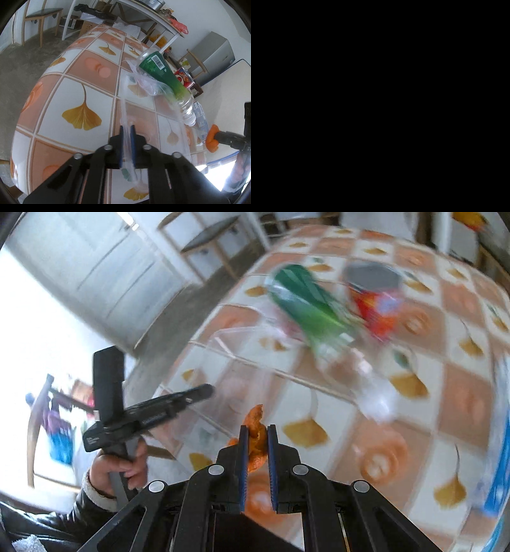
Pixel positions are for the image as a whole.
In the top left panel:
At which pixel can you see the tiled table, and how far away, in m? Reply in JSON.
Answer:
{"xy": [70, 88], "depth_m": 0.124}

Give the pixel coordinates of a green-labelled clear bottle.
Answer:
(158,70)

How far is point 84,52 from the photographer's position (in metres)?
0.177

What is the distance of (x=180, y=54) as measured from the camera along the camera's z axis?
1.705 meters

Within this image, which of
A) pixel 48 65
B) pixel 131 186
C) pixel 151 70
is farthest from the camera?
pixel 48 65

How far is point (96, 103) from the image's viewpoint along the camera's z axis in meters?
0.138

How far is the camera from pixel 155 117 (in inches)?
7.67

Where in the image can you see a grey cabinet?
(216, 52)

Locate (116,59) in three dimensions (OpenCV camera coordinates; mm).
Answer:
(-23, -119, 228)

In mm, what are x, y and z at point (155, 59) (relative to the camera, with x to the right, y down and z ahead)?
(67, -101, 189)

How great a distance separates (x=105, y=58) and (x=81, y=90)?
11.3 cm

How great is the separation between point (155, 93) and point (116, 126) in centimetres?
13.4

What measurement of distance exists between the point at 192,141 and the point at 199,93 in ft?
4.662

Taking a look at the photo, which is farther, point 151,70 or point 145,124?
point 151,70

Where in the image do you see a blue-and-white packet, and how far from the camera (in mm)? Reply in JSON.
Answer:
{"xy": [200, 120], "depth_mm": 323}

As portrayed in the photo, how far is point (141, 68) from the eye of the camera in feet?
0.679

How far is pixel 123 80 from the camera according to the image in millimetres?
199

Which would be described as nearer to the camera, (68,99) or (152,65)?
(68,99)

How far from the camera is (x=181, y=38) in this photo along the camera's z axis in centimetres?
141.9

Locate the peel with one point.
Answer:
(212, 138)

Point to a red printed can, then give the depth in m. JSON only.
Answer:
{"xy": [183, 78], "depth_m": 0.220}

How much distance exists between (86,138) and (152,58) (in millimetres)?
197

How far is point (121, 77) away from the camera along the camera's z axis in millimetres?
202
